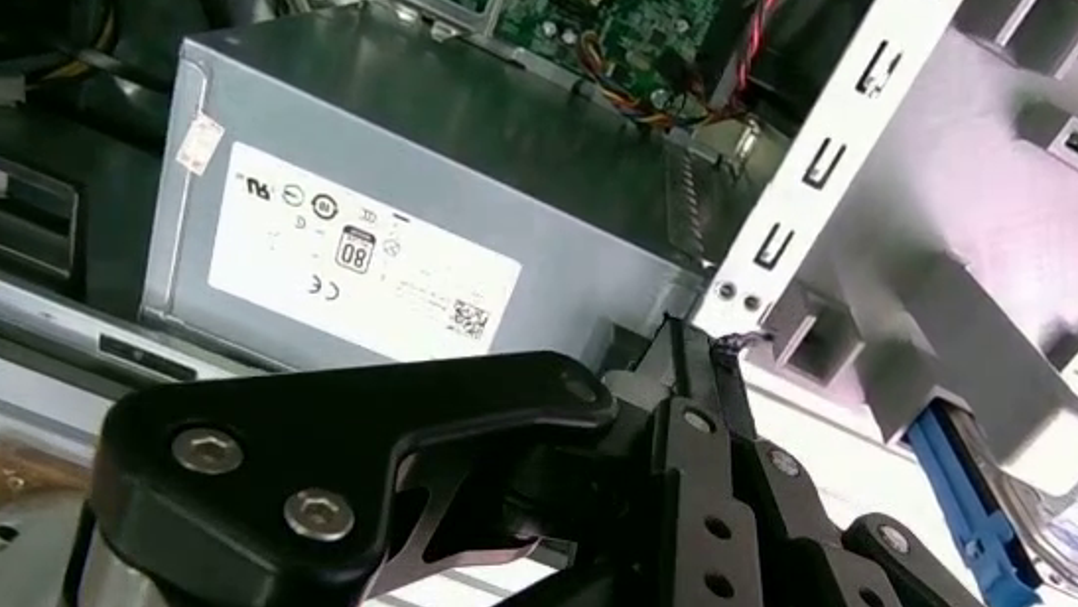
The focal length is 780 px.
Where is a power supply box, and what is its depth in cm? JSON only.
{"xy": [385, 196], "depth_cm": 19.9}
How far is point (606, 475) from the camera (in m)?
0.111
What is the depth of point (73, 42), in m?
0.309
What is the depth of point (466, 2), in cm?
29.7
